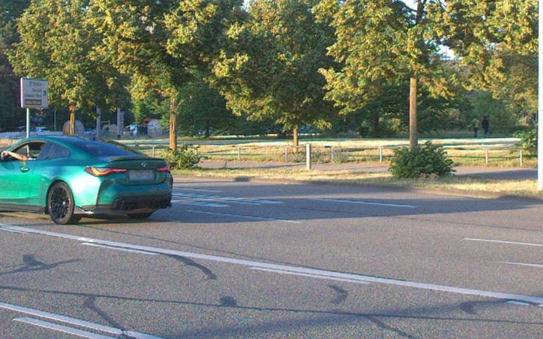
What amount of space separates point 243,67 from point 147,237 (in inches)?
768

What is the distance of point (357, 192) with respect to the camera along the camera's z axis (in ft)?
76.3

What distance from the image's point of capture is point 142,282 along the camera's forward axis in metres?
8.97

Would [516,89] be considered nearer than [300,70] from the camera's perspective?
Yes

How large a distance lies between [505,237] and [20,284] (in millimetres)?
7547

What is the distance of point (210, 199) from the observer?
2032 centimetres

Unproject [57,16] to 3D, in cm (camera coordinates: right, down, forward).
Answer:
(-1053, -718, 4326)

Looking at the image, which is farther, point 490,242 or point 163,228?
point 163,228

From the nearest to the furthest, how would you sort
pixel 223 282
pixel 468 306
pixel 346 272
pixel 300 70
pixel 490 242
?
pixel 468 306 → pixel 223 282 → pixel 346 272 → pixel 490 242 → pixel 300 70

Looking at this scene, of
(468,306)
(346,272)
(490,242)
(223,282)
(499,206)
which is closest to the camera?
(468,306)

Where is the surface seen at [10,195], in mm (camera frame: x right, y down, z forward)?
(-4515, 433, 15368)

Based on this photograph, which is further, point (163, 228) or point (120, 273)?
point (163, 228)

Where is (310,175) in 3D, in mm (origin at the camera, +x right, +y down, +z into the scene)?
(1294, 172, 29700)

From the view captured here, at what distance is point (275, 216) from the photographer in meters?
16.3

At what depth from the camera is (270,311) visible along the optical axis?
7.66 m

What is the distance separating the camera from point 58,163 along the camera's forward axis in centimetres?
1466

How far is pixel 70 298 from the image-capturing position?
320 inches

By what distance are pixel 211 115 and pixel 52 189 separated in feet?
209

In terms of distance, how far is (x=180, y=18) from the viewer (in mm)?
31177

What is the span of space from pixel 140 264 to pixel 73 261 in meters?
0.87

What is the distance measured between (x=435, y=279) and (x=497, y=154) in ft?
91.3

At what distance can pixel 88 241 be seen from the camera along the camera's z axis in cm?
1215

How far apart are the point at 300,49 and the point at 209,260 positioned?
28.5m
